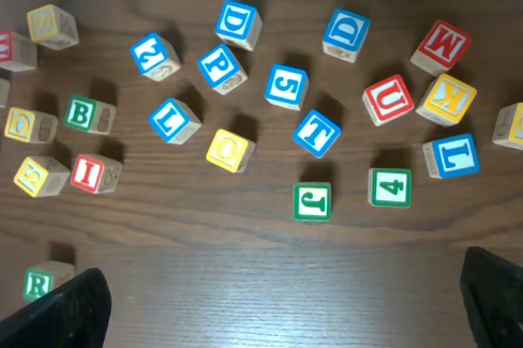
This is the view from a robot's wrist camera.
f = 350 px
From the jaws, how far left or right is the yellow cube @ (449, 97)? Roughly is fine. About 5 in right, I think.
From the jaws, how far left or right is the wooden cube @ (54, 32)? Roughly is fine. Something like 8 in left.
if the hand moves 5.5 in straight ahead, does it still fall short of the wooden cube @ (54, 32)
Return a boolean. true
How far in the gripper's pointing direction does the yellow cube @ (449, 97) lie beyond the fingertips? Roughly is fine. 8 in.
